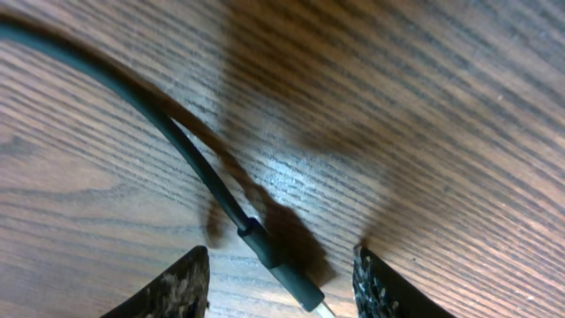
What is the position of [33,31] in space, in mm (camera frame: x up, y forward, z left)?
(28, 63, 55)

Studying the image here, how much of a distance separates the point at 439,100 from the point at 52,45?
0.283 ft

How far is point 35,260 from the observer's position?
120mm

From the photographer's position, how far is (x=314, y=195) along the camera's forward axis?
0.267 ft

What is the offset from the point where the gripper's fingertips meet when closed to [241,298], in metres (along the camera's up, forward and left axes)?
(-0.024, 0.023, 0.016)

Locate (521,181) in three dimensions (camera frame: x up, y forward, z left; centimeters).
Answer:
(-0.6, 7.1, -6.0)

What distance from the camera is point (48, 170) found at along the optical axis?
0.09m

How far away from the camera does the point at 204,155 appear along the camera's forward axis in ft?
0.25

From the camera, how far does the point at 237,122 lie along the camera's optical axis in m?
0.07

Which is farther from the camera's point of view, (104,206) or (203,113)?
(104,206)

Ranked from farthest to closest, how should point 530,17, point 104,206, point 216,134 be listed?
point 104,206 > point 216,134 > point 530,17

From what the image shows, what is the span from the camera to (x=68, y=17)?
0.06 metres

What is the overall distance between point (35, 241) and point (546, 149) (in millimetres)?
169

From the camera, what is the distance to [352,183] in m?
0.08

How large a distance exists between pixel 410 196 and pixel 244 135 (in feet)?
0.16

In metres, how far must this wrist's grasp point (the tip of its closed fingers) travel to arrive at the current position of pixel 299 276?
0.01

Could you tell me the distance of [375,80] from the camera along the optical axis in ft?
0.20

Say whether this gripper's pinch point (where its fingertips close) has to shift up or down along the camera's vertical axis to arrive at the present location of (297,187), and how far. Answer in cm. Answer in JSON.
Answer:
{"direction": "up", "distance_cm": 2.6}

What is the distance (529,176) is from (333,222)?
0.167 feet

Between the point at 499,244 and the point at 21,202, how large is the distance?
15.6 cm

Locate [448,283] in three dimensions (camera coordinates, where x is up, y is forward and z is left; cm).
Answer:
(-4.2, 9.8, -5.7)

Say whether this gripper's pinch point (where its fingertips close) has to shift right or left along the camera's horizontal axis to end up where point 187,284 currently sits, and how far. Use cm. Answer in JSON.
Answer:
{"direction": "left", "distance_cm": 2.4}

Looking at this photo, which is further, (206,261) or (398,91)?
(206,261)

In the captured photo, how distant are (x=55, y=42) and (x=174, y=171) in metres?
0.04

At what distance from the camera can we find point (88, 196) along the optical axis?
93mm

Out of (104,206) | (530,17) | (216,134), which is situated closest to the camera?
(530,17)

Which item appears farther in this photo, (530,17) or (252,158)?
(252,158)
